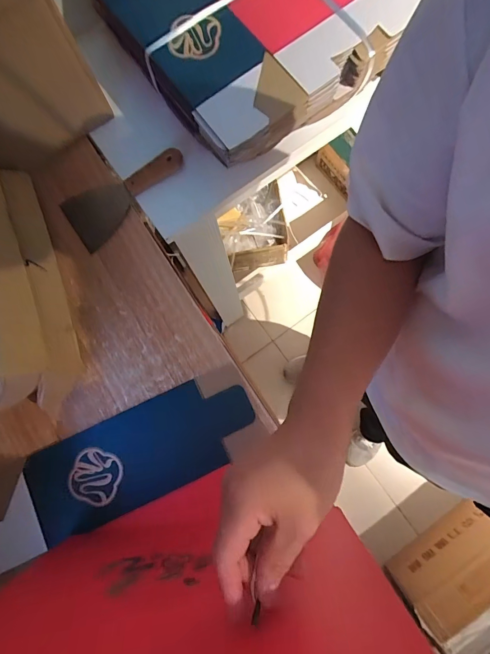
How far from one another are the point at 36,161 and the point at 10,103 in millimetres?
88

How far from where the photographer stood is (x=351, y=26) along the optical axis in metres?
0.464

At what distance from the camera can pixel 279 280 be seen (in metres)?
1.247

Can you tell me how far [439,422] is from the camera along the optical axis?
0.294m

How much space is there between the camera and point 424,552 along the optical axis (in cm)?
104.7

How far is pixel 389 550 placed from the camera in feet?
3.705

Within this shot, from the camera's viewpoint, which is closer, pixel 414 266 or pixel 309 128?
pixel 414 266

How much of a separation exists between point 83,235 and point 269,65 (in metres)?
0.341

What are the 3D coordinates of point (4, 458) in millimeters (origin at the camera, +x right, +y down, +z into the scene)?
(-315, 172, 453)

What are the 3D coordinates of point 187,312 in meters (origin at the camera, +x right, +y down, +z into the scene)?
(-0.081, -0.021, 0.484)

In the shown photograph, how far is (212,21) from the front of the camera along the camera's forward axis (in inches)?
17.30

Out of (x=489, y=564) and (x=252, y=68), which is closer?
(x=252, y=68)

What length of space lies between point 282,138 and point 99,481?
52.1cm

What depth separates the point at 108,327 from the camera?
0.485 meters

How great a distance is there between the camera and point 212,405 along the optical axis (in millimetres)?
454

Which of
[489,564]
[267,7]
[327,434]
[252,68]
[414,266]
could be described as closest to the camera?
[327,434]

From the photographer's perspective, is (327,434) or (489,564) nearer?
(327,434)

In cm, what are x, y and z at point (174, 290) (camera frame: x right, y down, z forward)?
(-10.0, -5.3, 49.5)

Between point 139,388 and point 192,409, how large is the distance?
0.262 ft

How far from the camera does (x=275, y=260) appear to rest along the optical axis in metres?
1.059

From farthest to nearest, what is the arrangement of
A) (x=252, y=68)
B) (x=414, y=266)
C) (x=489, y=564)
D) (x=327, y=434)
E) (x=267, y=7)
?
(x=489, y=564) > (x=267, y=7) > (x=252, y=68) > (x=414, y=266) > (x=327, y=434)

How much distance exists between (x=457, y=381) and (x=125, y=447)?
0.382 meters

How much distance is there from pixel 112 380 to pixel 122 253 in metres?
0.182
